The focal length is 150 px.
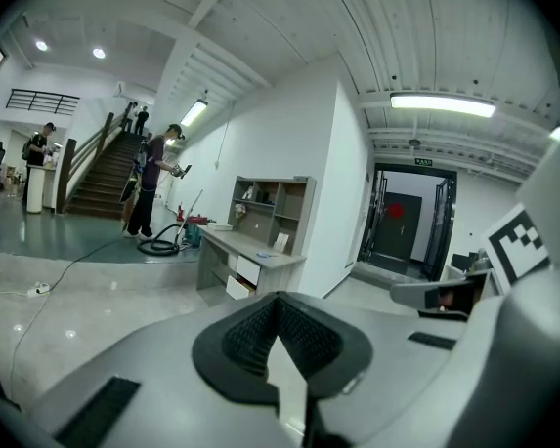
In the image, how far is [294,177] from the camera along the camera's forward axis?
3.842 feet

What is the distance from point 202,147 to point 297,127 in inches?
100.44

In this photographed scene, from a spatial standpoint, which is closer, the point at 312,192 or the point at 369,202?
the point at 312,192

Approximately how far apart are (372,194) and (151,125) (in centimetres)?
589.7

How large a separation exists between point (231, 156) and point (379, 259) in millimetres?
4357

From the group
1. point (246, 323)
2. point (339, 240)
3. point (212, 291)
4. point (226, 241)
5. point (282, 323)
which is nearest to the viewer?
point (246, 323)

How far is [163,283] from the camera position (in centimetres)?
123.4

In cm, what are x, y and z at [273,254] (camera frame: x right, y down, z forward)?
(-4.7, 21.3, 102.2)

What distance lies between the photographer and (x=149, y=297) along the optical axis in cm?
101.8

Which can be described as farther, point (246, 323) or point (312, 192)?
point (312, 192)

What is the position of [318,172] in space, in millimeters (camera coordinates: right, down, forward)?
(306, -412, 1125)

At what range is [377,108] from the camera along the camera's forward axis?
1687 millimetres

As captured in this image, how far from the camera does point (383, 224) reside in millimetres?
3785

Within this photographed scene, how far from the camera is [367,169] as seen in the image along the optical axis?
242.5 centimetres

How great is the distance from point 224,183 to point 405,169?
147.34 inches

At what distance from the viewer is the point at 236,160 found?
1902mm

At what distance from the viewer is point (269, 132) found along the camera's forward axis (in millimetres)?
1519

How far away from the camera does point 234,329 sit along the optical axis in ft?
0.202

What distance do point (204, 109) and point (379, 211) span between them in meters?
4.864

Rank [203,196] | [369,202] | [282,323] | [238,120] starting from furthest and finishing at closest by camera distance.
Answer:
[369,202] → [203,196] → [238,120] → [282,323]

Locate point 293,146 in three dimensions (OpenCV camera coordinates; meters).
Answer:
(0.133, -0.724, 1.286)

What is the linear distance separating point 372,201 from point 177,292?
13.043 feet

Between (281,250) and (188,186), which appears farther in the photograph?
(188,186)
